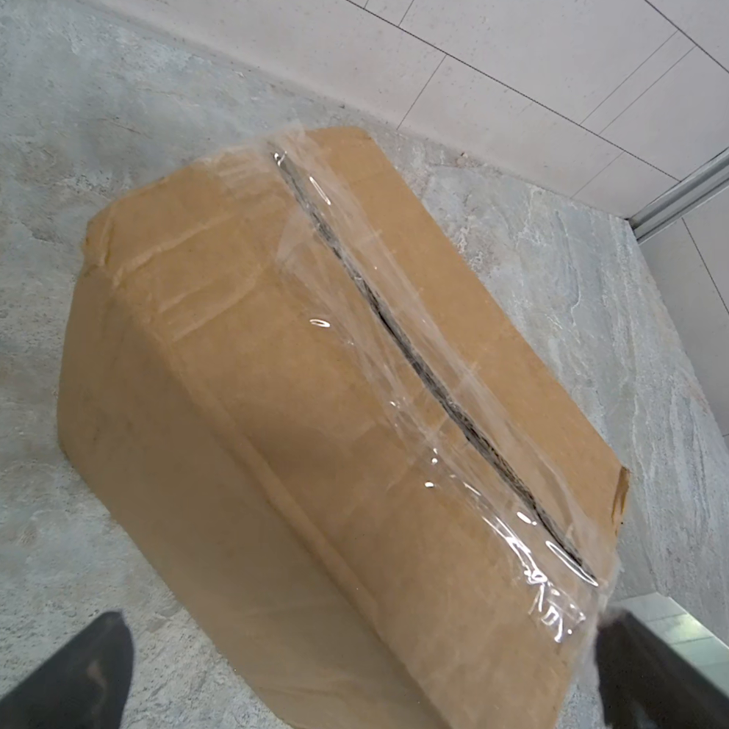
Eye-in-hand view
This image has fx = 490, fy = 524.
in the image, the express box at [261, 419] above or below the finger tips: above
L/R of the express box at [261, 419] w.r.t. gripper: left
